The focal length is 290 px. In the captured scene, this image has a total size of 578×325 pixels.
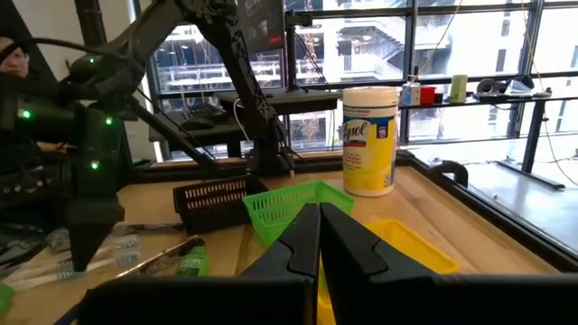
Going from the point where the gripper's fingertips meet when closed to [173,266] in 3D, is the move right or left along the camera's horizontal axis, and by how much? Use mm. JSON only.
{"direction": "left", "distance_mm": 180}

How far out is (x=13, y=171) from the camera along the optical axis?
313 mm

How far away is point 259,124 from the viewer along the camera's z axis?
2.212 ft

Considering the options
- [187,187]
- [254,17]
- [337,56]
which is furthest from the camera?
[337,56]

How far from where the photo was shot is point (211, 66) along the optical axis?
340.0cm

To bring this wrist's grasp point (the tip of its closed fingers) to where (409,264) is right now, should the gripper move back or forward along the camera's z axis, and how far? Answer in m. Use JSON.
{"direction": "back", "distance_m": 0.047}

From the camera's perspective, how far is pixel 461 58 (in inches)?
135.77

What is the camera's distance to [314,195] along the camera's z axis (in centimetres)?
55.5

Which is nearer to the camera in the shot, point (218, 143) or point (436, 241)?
point (436, 241)

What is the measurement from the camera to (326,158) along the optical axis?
800 mm

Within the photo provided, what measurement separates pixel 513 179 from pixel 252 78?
115.41 inches

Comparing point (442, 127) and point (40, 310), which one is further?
point (442, 127)

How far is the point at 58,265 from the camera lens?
16.37 inches

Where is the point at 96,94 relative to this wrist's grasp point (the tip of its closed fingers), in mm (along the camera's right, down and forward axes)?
(-251, -103, 242)

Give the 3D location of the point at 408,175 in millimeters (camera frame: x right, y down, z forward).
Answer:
(267, 27, 699)

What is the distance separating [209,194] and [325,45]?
10.529ft

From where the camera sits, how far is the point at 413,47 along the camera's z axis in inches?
133.93

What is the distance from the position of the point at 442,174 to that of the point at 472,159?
3099 mm

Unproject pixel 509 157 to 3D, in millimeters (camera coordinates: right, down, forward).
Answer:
(2363, -74, 3234)

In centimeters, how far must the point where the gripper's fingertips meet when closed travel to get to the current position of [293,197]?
42.9

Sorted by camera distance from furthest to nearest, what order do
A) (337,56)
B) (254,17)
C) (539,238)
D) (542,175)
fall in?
(337,56) → (542,175) → (254,17) → (539,238)

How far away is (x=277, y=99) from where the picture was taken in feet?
3.640

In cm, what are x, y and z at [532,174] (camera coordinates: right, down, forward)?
(216.8, 9.6, 268.2)

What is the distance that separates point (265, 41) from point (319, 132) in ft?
7.587

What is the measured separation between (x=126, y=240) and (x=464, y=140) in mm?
3849

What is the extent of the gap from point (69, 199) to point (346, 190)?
1.542 ft

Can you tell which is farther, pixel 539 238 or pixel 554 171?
pixel 554 171
